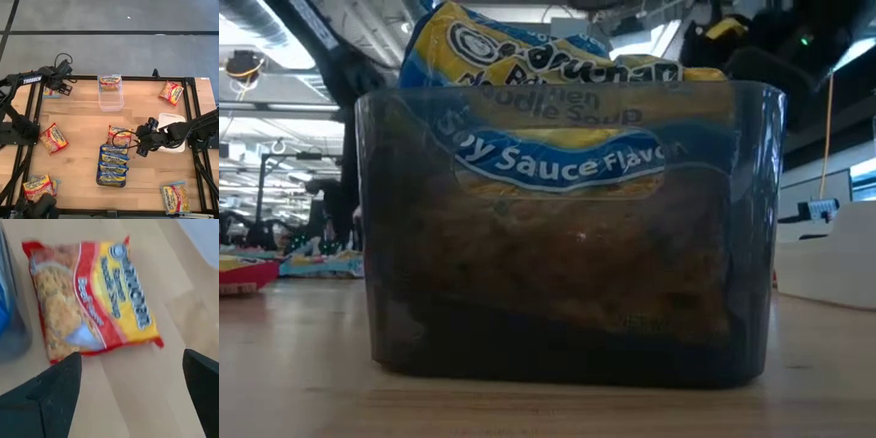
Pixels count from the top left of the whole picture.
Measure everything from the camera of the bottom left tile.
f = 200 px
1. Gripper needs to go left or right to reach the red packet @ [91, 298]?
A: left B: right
A
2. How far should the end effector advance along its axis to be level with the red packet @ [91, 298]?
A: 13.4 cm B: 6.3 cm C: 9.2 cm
C
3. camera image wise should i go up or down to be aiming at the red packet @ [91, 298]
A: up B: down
A
